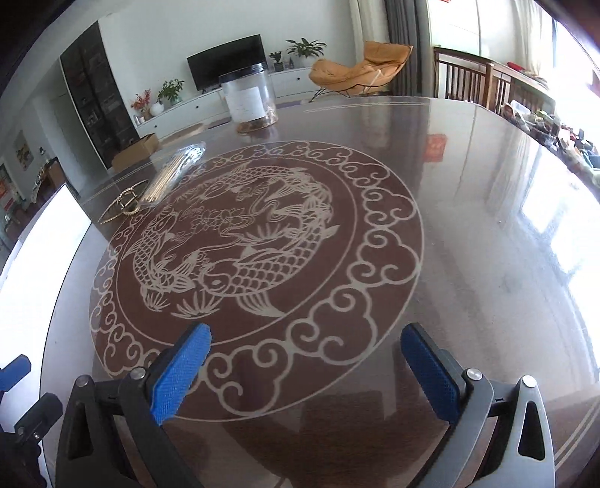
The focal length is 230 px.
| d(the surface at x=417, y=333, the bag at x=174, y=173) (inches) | 13.5 |
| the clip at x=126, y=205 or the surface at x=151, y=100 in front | clip at x=126, y=205 |
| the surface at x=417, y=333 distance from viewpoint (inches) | 3.8 |
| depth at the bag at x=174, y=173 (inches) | 11.1 |
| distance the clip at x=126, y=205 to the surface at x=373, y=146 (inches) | 13.9 |
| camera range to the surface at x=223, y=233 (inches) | 8.0 |
